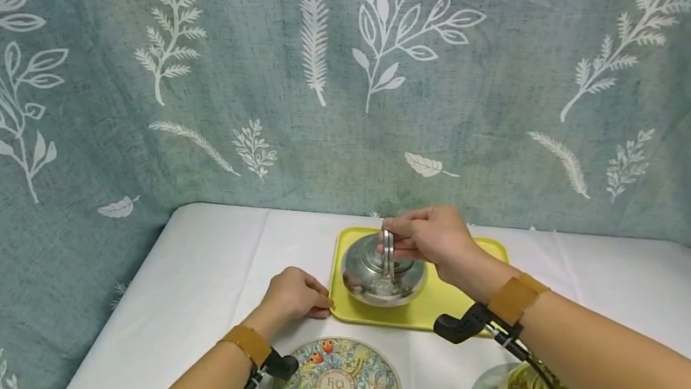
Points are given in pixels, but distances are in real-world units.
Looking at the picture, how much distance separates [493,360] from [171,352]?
473 mm

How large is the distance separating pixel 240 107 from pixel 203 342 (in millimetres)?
413

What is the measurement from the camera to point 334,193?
82.3 cm

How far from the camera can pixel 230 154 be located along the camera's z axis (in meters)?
0.778

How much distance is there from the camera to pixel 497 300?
1.370 ft

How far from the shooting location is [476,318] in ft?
1.450

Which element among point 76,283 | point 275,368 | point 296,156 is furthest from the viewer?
point 296,156

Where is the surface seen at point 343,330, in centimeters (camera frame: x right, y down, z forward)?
(-0.4, 23.2, 65.0)

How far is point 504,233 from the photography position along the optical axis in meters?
0.845

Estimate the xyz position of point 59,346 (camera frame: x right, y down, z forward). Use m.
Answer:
(-0.395, 0.234, 0.569)

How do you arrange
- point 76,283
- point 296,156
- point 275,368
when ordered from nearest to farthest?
point 275,368
point 76,283
point 296,156

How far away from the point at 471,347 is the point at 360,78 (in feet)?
1.546

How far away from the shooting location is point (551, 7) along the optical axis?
0.538 m

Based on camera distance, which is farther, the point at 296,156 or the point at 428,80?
the point at 296,156

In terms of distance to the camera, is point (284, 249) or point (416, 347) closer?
point (416, 347)

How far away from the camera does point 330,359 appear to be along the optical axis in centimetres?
61.2

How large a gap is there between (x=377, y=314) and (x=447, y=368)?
0.427 ft

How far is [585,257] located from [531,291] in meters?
0.472

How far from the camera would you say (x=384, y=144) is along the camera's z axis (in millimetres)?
725

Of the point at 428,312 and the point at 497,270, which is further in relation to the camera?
the point at 428,312

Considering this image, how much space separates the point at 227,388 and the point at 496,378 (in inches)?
14.28

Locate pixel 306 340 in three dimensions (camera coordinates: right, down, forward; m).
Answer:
(-0.060, 0.245, 0.638)

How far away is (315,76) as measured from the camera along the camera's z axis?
0.648 metres
